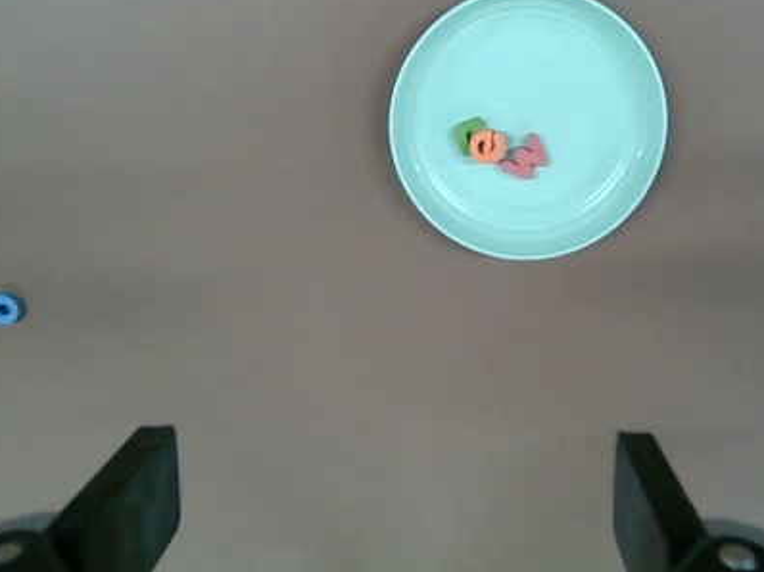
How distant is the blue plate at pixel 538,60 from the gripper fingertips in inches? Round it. 16
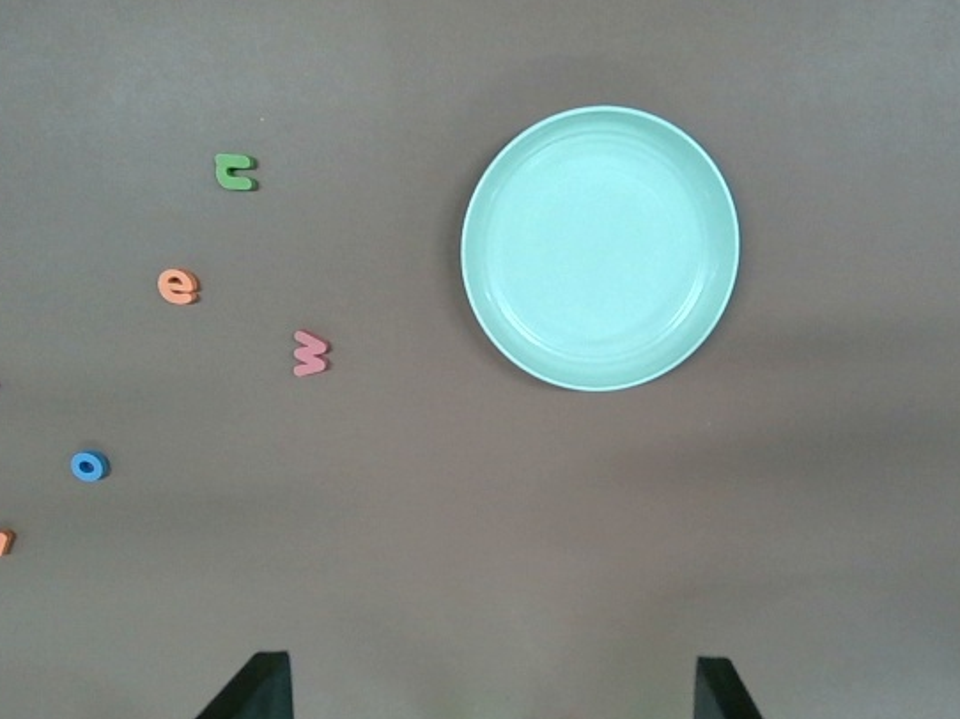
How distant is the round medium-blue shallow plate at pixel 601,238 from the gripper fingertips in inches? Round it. 15
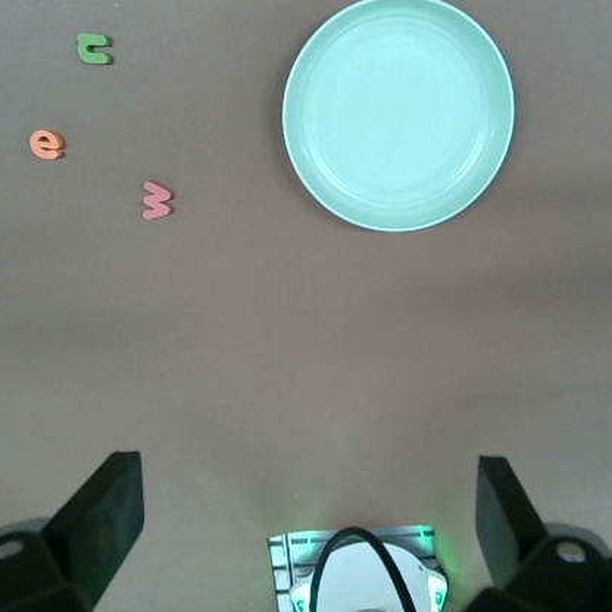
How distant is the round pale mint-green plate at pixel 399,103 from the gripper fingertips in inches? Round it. 15
